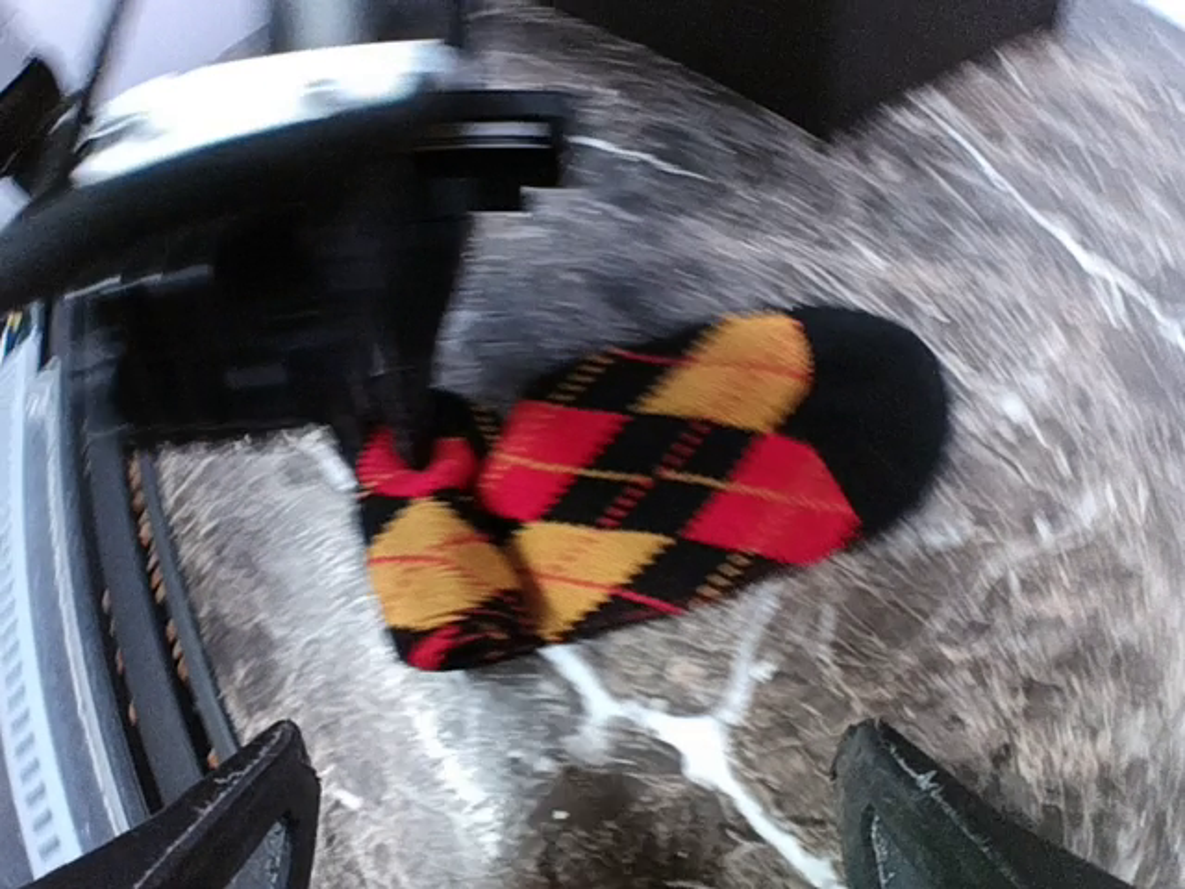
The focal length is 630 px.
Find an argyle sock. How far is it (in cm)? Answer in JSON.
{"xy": [680, 467], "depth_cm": 16.2}
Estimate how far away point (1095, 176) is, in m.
0.194
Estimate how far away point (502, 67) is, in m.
0.308
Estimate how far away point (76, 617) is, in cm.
18.9
